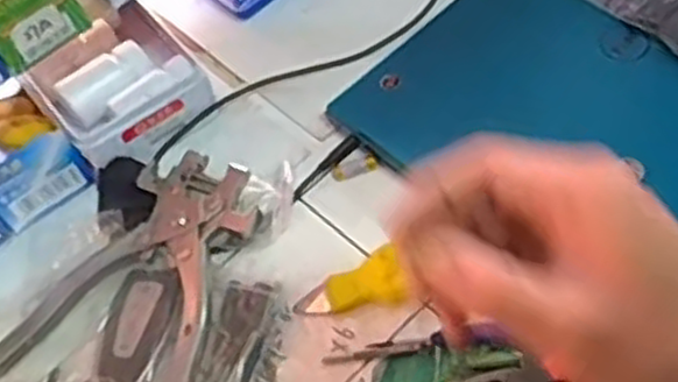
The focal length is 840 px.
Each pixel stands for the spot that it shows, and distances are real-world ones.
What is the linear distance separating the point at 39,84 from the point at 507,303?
44.8 centimetres

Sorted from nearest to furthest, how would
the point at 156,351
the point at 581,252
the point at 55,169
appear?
the point at 581,252 → the point at 156,351 → the point at 55,169

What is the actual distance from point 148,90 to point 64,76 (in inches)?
3.25

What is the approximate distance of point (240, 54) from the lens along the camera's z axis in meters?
0.67

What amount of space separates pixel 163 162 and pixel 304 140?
96 millimetres

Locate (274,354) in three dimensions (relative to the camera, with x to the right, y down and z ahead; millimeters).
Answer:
(-38, 98, 520)

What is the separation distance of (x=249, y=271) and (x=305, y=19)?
9.09 inches

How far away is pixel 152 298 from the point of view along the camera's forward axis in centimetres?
53.6

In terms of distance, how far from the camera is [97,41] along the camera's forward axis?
63.3 cm

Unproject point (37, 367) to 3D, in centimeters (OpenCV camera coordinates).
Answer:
(-18.1, 10.7, 54.3)

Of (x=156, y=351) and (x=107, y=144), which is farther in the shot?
(x=107, y=144)

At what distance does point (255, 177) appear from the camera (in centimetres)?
58.1

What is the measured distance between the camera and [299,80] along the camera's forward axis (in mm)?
633

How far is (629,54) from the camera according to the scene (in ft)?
1.87

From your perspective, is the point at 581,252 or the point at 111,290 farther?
the point at 111,290

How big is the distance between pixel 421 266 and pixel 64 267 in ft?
1.12

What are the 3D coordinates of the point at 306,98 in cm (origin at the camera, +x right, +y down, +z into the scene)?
(-2.2, -6.8, 62.1)

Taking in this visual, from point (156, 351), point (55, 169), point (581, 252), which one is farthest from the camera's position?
point (55, 169)

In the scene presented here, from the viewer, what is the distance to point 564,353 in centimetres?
27.4

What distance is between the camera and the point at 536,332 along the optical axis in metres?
0.27

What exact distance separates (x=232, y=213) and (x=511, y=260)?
0.989 ft

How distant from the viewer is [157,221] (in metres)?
0.55
